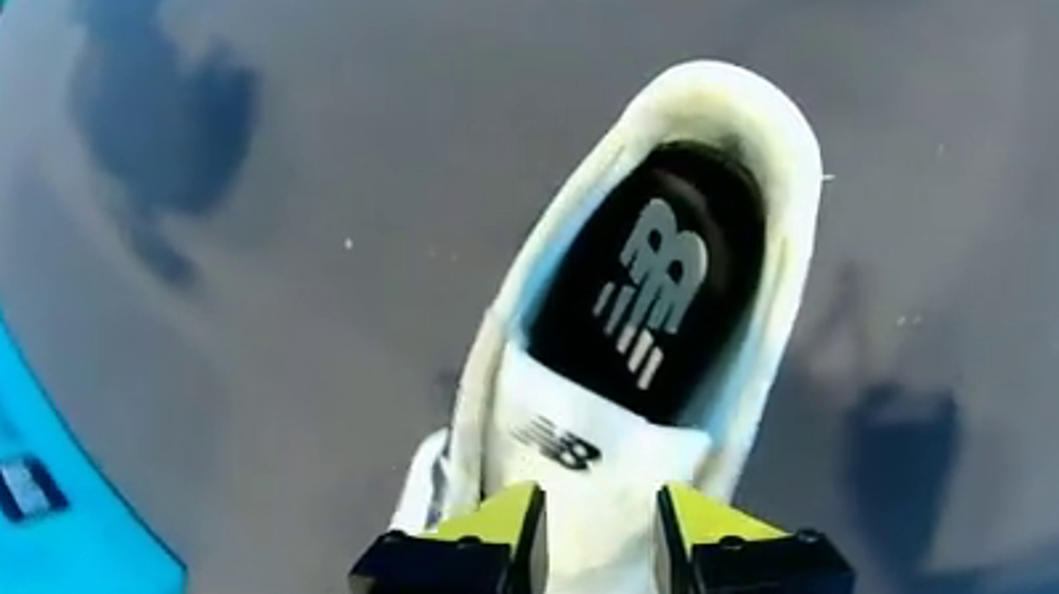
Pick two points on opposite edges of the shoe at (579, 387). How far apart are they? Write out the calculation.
Physical size ~ 7.0 cm
Edge pixels: (479, 337), (740, 468)
Apparent size = sqrt((740 - 479)**2 + (468 - 337)**2) = 292 px
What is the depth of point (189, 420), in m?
0.245
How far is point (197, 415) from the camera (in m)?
0.244
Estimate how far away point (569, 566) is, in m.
0.126
